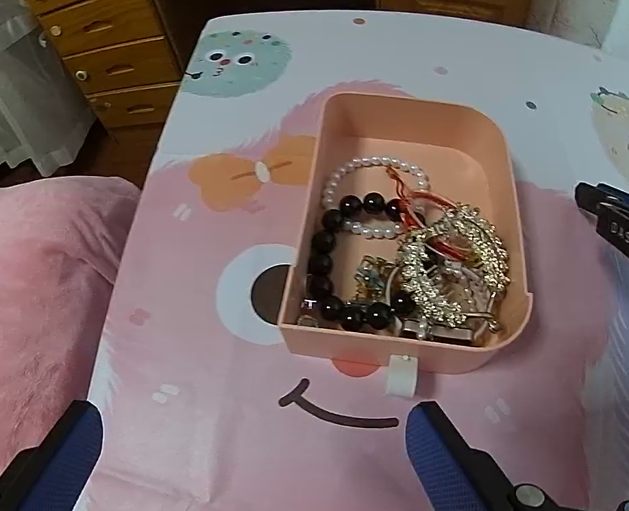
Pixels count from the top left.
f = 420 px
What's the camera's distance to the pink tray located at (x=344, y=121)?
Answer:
11.9 in
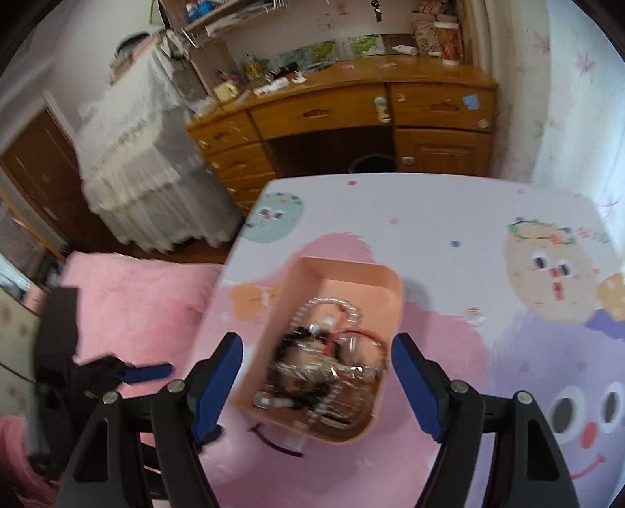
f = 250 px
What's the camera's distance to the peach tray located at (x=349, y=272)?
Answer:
10.8 in
